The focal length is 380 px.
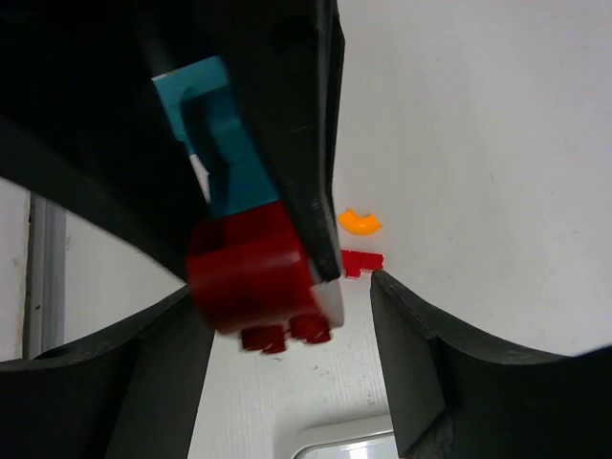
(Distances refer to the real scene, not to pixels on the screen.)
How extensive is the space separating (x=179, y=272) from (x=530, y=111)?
43.7cm

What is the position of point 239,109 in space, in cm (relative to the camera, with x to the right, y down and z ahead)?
(-1.3, -2.3, 7.1)

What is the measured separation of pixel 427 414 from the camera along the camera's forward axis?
0.269ft

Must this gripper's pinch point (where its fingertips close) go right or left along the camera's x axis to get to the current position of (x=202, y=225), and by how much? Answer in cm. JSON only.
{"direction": "left", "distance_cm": 2.7}

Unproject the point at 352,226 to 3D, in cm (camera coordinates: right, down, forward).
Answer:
(4.2, -0.6, 36.0)

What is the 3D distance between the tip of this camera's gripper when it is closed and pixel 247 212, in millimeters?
40

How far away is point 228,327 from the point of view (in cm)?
10.7

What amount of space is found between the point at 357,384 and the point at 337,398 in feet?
0.068

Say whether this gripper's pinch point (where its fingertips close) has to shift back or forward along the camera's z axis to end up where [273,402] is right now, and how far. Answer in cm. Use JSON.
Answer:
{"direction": "forward", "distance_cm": 17.2}

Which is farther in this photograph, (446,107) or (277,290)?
(446,107)

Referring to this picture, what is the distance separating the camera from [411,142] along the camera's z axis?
0.393 m

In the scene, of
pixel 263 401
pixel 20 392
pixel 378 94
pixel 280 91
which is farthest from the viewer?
pixel 378 94

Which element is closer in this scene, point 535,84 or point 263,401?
point 263,401

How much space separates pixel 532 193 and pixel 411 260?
15.0cm

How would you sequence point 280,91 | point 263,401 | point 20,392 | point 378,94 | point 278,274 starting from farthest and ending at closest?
point 378,94, point 263,401, point 278,274, point 280,91, point 20,392

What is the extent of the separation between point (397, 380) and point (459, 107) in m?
0.373

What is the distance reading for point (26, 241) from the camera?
13.47 inches

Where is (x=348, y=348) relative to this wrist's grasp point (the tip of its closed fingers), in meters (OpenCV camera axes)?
(0.041, 0.084, 0.187)

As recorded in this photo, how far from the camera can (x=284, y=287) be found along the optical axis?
0.102 meters

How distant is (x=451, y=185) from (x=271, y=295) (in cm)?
32.7

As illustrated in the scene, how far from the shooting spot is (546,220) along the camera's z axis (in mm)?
378

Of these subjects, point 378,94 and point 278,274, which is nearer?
point 278,274

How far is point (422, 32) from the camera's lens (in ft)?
1.412

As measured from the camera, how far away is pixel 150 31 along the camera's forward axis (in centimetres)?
9.6

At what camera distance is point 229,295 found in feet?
0.336

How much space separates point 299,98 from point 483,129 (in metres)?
0.390

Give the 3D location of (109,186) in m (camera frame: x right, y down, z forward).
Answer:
(-0.044, -0.010, 0.083)
